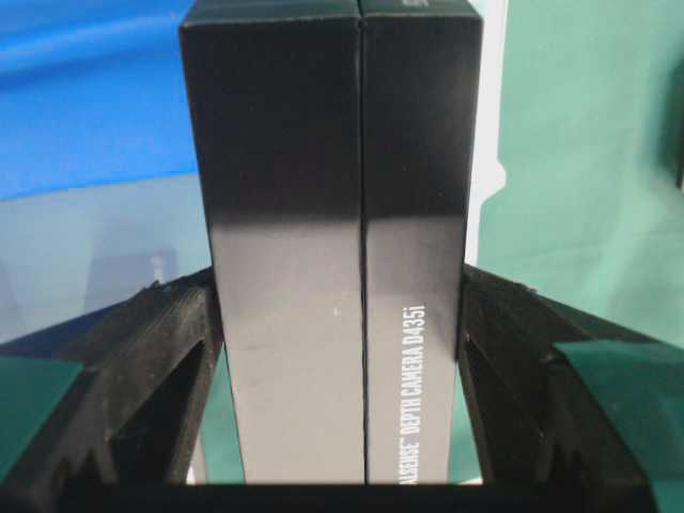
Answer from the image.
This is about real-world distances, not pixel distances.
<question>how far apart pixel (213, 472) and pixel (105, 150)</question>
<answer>28.8 cm</answer>
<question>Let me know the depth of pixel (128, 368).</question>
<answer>11.1 cm</answer>
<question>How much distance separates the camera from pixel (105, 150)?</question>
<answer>37.3 cm</answer>
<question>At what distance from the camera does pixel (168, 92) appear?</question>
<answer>36.6 cm</answer>
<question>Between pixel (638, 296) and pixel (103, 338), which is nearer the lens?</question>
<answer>pixel (103, 338)</answer>
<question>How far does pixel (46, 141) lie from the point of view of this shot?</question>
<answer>36.5 cm</answer>
